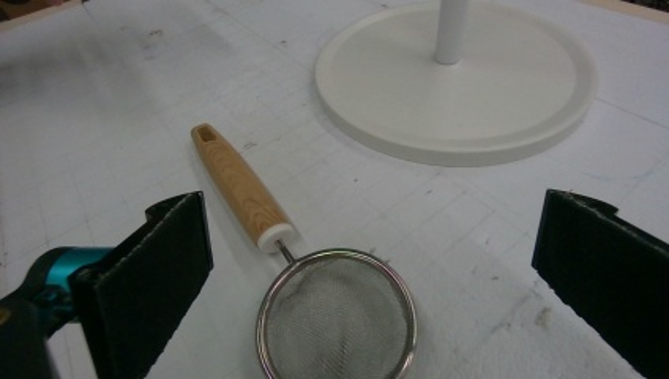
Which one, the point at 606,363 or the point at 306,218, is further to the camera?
the point at 306,218

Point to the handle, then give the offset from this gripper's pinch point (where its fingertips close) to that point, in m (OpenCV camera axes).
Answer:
(240, 190), offset (-0.061, -0.006, 0.080)

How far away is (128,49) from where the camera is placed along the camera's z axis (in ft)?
1.181

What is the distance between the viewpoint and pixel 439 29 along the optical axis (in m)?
0.253

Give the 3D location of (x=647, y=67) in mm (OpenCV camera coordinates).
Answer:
(235, -91, 256)

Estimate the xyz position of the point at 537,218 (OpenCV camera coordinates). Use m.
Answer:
(0.110, 0.016, 0.184)

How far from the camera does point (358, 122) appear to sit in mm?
233

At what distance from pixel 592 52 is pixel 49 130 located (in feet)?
1.473

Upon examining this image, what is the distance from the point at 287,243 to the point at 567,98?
0.672ft

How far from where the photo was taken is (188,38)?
14.24 inches

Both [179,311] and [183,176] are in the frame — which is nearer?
[179,311]

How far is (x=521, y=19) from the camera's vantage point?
0.973 feet

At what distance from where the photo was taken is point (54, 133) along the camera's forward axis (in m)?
0.279

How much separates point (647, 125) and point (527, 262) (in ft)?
0.458

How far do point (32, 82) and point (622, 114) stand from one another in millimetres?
506

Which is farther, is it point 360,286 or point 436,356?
point 360,286

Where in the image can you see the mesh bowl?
(335, 324)

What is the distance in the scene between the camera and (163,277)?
6.8 cm

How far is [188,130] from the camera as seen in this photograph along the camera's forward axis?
0.264m
